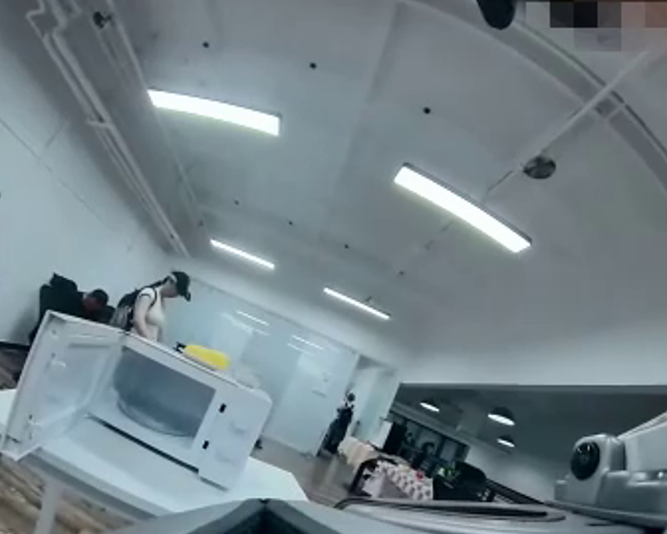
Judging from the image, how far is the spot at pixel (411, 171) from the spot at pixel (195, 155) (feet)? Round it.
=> 12 ft
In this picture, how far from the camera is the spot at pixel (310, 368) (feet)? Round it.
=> 17 ft
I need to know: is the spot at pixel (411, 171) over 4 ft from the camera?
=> yes
